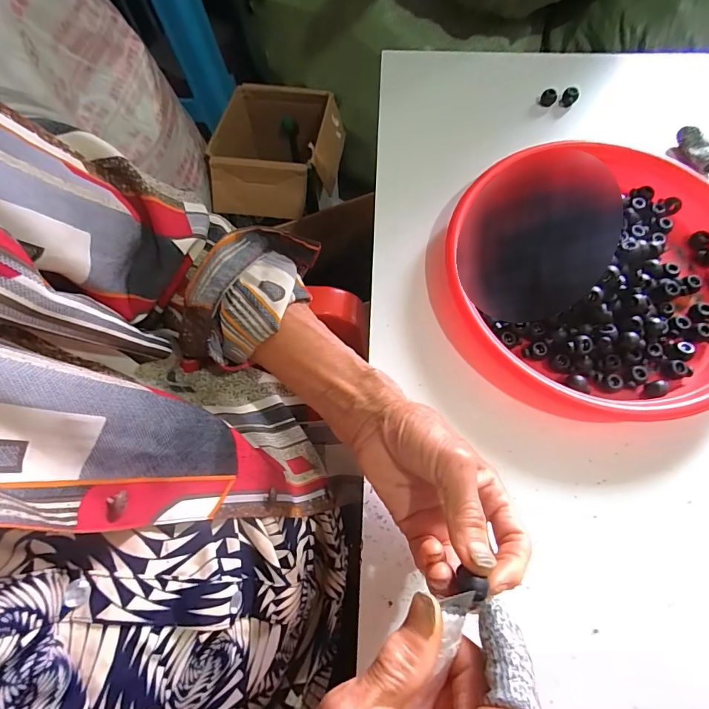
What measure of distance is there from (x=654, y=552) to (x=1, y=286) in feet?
1.322

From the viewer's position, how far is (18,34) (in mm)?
450

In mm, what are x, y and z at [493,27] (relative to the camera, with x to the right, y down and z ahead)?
(242, -569, 725)

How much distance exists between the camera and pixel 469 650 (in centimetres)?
19.7

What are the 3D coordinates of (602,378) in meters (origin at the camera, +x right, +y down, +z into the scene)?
(0.196, 0.019, 0.329)

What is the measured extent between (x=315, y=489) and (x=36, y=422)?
0.222 metres

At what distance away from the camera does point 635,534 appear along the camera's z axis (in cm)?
29.5

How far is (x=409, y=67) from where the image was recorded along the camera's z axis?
1.531ft

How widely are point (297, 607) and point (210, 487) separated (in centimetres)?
9.9

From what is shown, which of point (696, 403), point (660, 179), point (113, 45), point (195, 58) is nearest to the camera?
point (696, 403)

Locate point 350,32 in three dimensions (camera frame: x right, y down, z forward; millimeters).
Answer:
(-7, -582, 751)

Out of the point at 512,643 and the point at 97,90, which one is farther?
the point at 97,90

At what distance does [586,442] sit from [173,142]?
690mm

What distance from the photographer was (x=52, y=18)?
48.8 centimetres

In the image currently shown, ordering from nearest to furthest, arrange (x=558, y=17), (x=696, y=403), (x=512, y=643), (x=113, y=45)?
1. (x=512, y=643)
2. (x=696, y=403)
3. (x=113, y=45)
4. (x=558, y=17)

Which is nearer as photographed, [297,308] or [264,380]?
[297,308]

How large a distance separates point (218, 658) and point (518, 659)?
0.173m

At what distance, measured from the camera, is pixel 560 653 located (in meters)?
0.273

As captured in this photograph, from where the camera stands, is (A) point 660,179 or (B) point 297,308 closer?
(B) point 297,308

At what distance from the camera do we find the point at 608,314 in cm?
32.6

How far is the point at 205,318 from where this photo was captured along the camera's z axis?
30.7 cm

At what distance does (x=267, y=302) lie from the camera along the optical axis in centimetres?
29.3

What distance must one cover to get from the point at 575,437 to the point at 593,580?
0.319 feet
